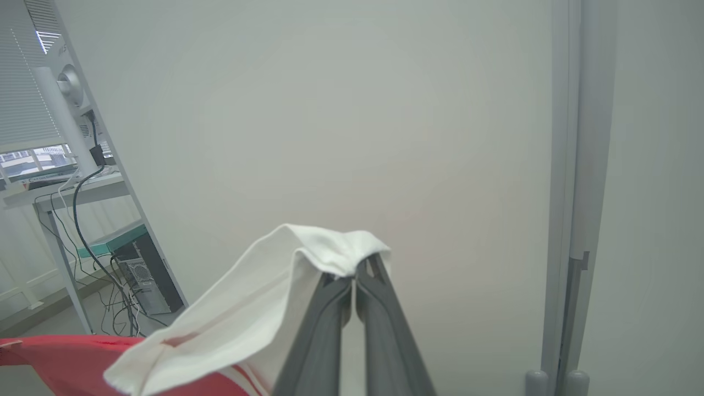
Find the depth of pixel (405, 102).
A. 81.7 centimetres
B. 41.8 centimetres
B
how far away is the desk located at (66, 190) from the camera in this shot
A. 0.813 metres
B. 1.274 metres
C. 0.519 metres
A
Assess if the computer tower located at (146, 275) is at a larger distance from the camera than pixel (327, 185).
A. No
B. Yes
B
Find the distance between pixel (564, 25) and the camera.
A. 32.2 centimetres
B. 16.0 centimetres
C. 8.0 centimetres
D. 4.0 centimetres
A
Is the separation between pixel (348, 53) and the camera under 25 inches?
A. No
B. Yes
B
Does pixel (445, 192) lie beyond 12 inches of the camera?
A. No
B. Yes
B
